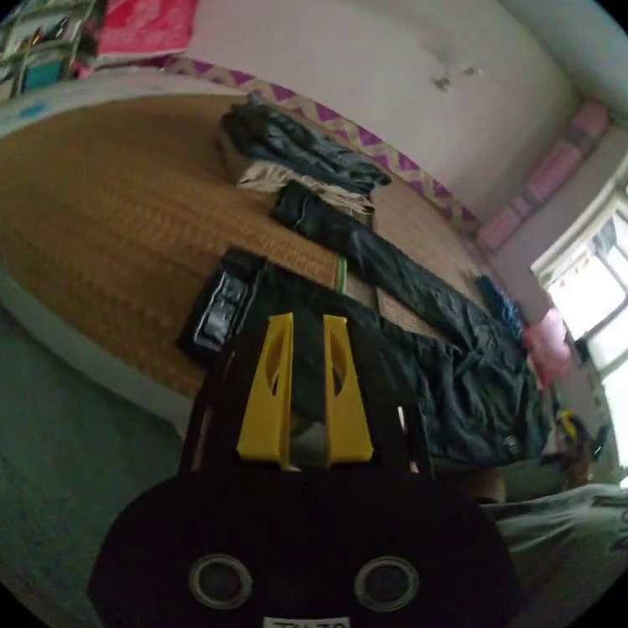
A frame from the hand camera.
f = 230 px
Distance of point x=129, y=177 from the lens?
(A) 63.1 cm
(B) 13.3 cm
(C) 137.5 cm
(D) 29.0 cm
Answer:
D
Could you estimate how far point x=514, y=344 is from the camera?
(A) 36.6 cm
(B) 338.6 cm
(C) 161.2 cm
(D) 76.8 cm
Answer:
D
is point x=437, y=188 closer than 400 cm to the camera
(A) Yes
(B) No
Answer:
A
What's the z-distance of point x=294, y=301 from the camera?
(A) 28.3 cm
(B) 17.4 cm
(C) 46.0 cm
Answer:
A
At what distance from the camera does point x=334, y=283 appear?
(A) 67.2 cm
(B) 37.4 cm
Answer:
B
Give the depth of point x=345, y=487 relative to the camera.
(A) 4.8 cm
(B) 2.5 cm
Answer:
A
